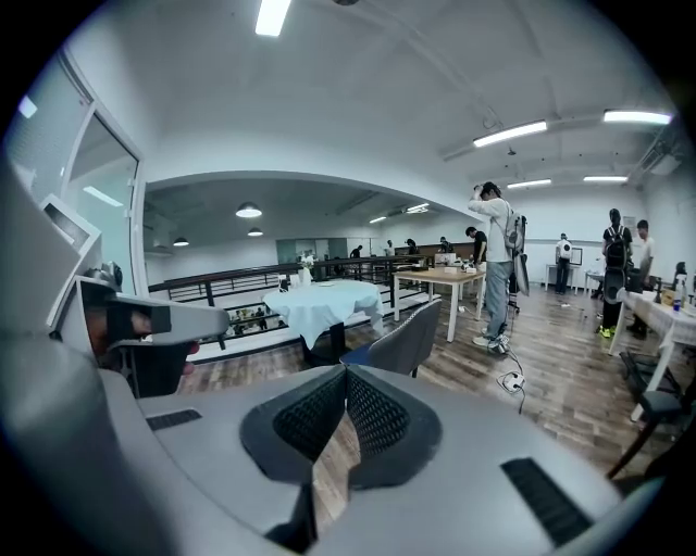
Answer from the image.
Check whether the camera can see a chair.
Yes

Is the spot at (480, 295) nearer to the camera than the spot at (291, 162), or the other way round?
The spot at (291, 162)

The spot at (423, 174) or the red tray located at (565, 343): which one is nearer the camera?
I don't see a red tray.

